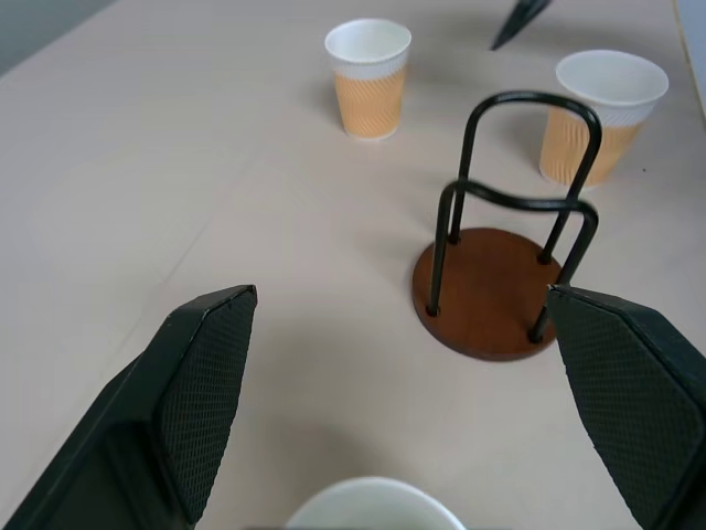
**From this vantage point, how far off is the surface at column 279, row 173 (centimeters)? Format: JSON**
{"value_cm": 39.2}

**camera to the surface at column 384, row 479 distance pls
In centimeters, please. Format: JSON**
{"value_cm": 15.6}

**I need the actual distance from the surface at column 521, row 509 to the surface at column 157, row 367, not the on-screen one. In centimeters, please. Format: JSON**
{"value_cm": 22.0}

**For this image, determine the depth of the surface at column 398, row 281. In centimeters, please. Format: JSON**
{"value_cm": 31.1}

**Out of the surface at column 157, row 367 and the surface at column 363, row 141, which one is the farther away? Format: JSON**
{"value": "surface at column 363, row 141"}

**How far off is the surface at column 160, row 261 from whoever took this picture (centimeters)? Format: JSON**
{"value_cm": 34.1}

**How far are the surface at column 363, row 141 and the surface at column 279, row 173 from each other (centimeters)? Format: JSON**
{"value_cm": 8.5}

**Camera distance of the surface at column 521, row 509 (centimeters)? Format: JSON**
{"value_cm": 21.8}

